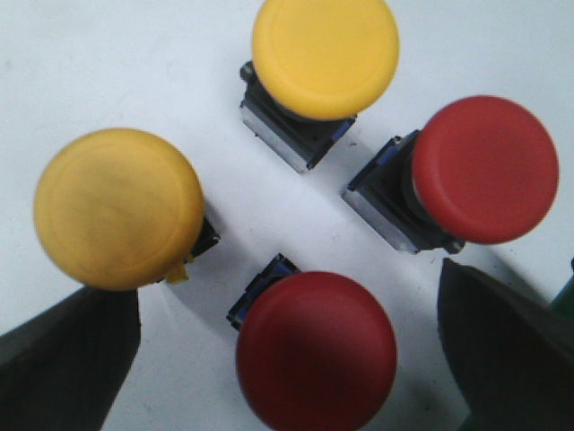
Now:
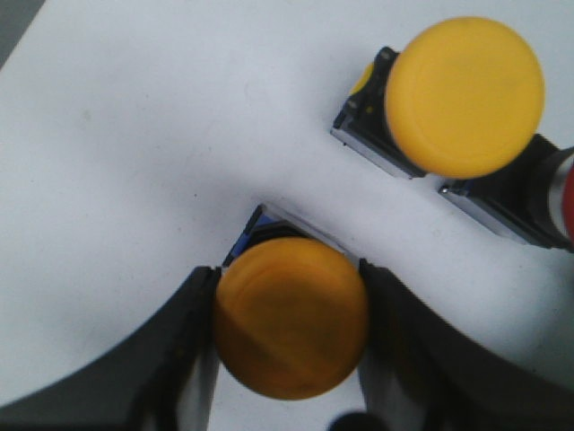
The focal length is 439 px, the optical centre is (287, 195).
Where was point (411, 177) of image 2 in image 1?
[307, 163]
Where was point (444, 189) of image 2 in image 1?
[345, 191]
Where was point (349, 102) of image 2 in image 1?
[245, 68]
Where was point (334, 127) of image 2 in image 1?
[240, 106]
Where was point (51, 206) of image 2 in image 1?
out of view
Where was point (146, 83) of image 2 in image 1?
[73, 45]
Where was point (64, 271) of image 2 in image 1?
out of view
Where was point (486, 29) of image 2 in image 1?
out of view
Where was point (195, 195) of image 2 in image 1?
hidden
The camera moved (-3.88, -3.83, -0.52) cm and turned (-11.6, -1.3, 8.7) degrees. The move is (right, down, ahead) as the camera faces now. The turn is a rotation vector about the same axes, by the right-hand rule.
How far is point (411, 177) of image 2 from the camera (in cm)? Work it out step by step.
In image 1: (307, 163)
Lens distortion: small
With the camera's turn undone = (307, 163) rotated by (11.6, 1.3, -8.7) degrees = (306, 68)
Disparity in y = 68 - 177 = -109 px
Pixels from centre = 68 - 195 = -127 px
Depth = (focal length × move down - pixels from centre × move ahead) / disparity = (439 × (-3.83) - (-127) × (-0.52)) / (-109) = (-1681.37 - 66.04) / (-109) = -1747.41 / (-109) = 16.0 cm
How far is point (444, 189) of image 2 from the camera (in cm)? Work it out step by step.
In image 1: (345, 191)
Lens distortion: small
With the camera's turn undone = (345, 191) rotated by (11.6, 1.3, -8.7) degrees = (349, 91)
Disparity in y = 91 - 189 = -98 px
Pixels from centre = 91 - 195 = -104 px
Depth = (focal length × move down - pixels from centre × move ahead) / disparity = (439 × (-3.83) - (-104) × (-0.52)) / (-98) = (-1681.37 - 54.08) / (-98) = -1735.45 / (-98) = 17.7 cm
